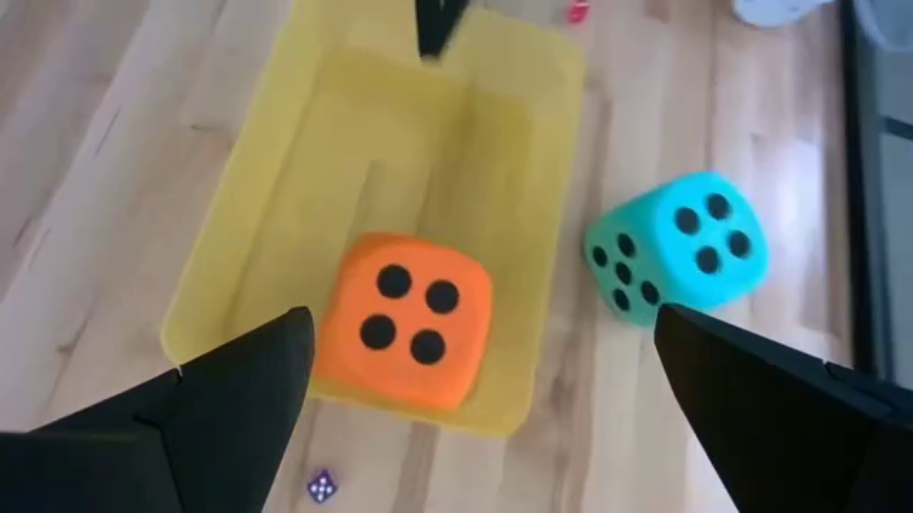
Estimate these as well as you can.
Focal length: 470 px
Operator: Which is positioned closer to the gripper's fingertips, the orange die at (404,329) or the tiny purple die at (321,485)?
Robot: orange die
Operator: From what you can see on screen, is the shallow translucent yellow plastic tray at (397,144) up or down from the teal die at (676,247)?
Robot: up
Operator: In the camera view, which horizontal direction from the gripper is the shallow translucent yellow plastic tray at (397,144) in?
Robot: left
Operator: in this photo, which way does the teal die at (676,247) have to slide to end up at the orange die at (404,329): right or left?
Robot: left
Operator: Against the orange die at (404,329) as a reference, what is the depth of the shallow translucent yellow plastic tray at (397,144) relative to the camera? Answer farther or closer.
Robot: farther
